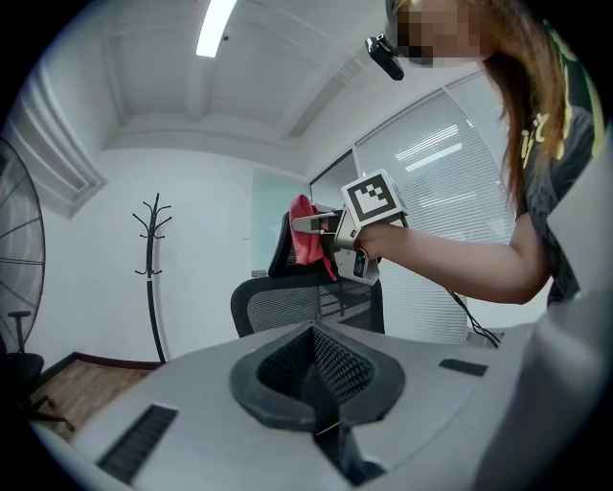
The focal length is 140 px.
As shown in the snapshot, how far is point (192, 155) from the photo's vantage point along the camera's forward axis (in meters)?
1.337

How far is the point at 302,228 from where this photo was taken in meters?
0.261

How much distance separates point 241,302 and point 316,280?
0.198 metres

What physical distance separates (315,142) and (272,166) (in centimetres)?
82.2

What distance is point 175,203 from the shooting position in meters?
1.200

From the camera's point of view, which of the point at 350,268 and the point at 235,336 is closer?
the point at 350,268

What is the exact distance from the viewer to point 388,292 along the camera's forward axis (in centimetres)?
116.8

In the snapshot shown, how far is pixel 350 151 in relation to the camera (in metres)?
1.517

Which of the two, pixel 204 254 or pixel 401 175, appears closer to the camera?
pixel 401 175

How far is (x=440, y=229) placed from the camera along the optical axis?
2.744 feet

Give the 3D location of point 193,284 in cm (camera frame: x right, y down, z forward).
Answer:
(-117.7, 38.8, 123.9)

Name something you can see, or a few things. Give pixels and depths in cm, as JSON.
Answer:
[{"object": "cloth", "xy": [304, 240], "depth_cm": 26.7}]

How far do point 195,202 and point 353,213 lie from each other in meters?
1.788

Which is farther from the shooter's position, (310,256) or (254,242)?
(254,242)

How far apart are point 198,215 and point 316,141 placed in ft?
6.651

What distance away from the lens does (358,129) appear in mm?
1379

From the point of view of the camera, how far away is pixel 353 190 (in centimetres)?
18.7

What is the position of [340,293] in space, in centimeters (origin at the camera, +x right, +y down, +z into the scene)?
(9.9, 14.4, 42.2)
